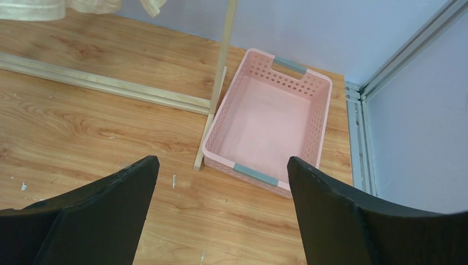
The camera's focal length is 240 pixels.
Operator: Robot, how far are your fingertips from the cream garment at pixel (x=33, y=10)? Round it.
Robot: About 29 cm
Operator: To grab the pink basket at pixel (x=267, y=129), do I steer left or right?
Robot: Right
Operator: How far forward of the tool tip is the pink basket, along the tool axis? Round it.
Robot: About 27 cm
